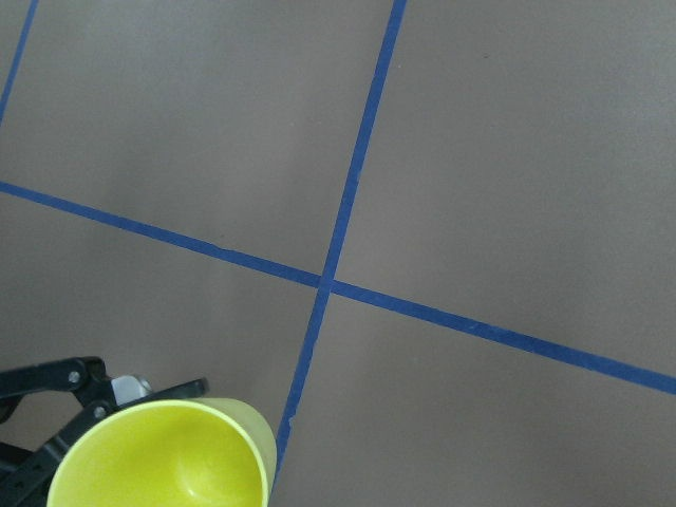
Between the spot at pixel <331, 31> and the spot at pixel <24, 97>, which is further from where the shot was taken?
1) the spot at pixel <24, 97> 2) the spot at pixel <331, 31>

1)

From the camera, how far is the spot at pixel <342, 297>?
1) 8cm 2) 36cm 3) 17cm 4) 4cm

2)

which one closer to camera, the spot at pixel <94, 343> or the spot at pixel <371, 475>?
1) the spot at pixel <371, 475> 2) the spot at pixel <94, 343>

1)

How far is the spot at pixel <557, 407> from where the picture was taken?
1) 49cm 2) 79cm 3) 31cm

3)

